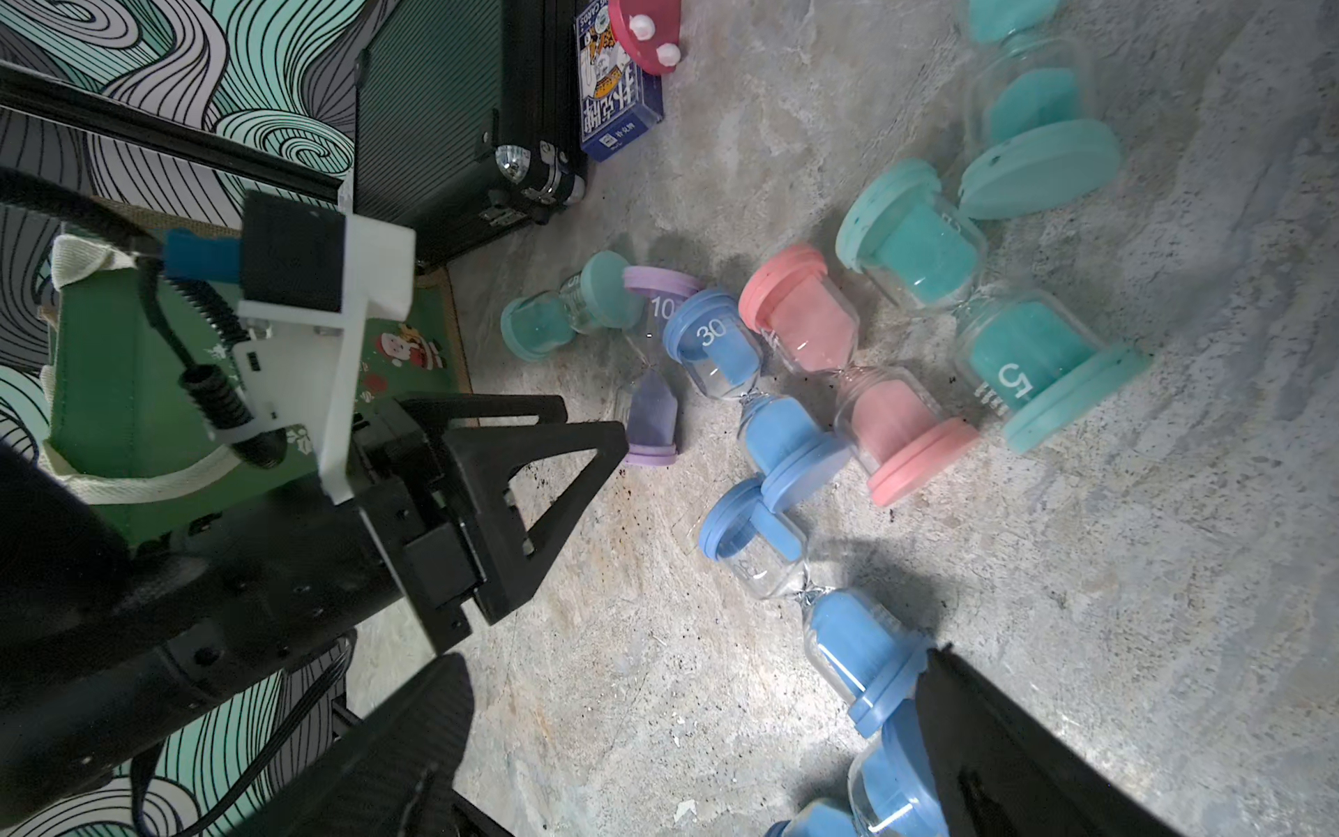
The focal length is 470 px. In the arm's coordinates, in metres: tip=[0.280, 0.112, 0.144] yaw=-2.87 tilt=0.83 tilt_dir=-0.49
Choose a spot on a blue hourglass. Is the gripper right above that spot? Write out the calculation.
Blue hourglass: pixel (862, 653)
Where the gripper would land: (887, 556)
Gap right in the picture ≈ -0.001 m
Gap up in the picture ≈ -0.029 m
Picture right, in the arm's axes = (cos(yaw), sin(yaw)) = (cos(-2.87), sin(-2.87)) = (-0.963, -0.268)
Picture up, in the arm's axes = (-sin(yaw), cos(yaw)) = (0.268, -0.963)
Move = gap right × picture right + gap up × picture up = -0.001 × (-0.963, -0.268) + (-0.029) × (0.268, -0.963) = (-0.007, 0.028) m
New position = tip + move = (0.280, 0.112) + (-0.007, 0.028) = (0.273, 0.140) m
Length of the move = √((-0.007)² + 0.028²) = 0.029 m
Lined up (within 0.02 m)? 0.029 ≥ 0.02, so no
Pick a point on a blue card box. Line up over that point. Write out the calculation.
Blue card box: pixel (616, 95)
Where the gripper would land: (887, 556)
Gap right in the picture ≈ -0.151 m
Gap up in the picture ≈ 0.254 m
Picture right, in the arm's axes = (cos(yaw), sin(yaw)) = (cos(-2.87), sin(-2.87)) = (-0.963, -0.268)
Picture up, in the arm's axes = (-sin(yaw), cos(yaw)) = (0.268, -0.963)
Move = gap right × picture right + gap up × picture up = -0.151 × (-0.963, -0.268) + 0.254 × (0.268, -0.963) = (0.213, -0.204) m
New position = tip + move = (0.280, 0.112) + (0.213, -0.204) = (0.493, -0.092) m
Length of the move = √(0.213² + (-0.204)²) = 0.295 m
Already lined up (within 0.02 m)? 0.295 ≥ 0.02, so no
